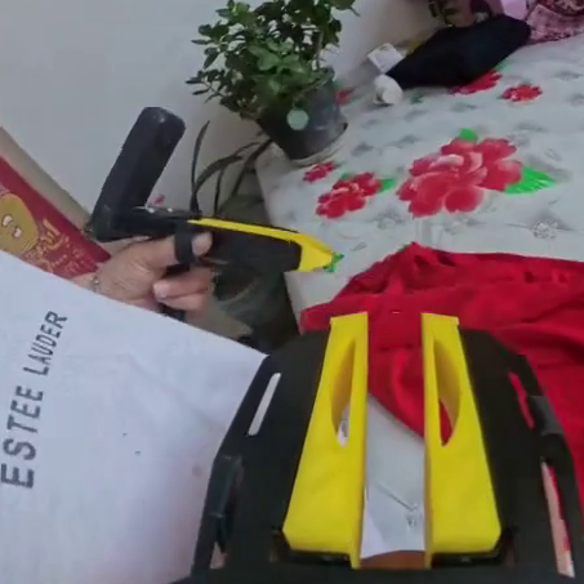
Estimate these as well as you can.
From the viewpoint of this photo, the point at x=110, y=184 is 0.269m away.
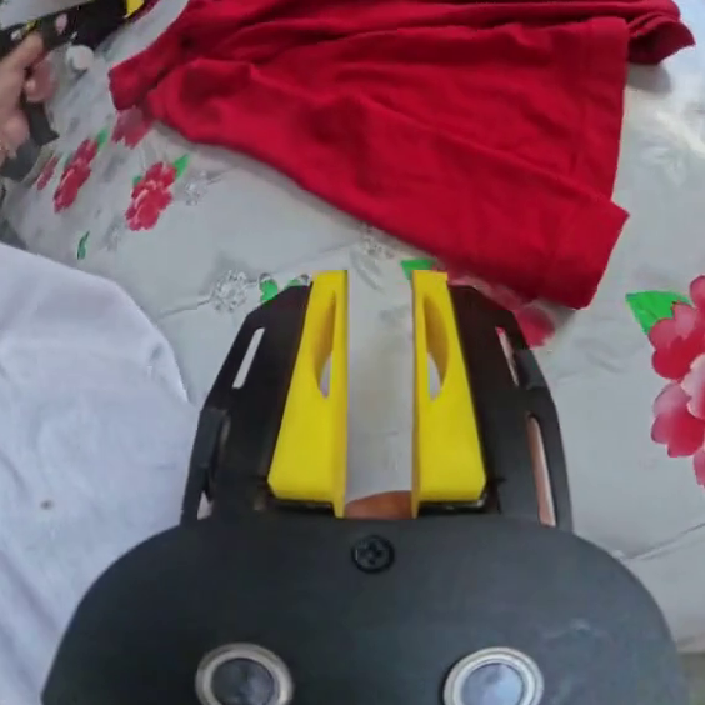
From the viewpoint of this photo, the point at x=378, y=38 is 0.202m away.
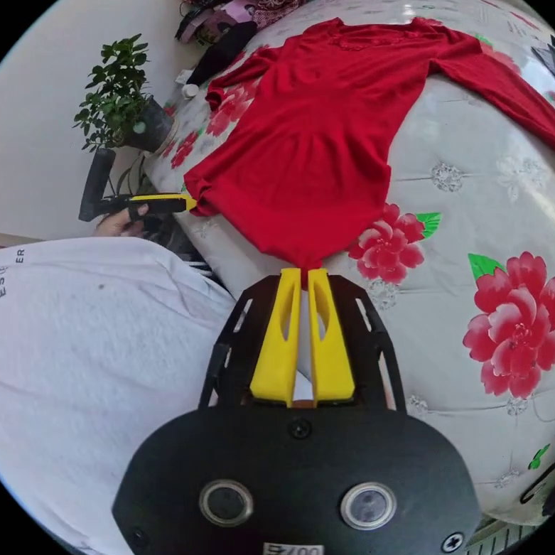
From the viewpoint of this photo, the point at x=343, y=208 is 0.206m away.
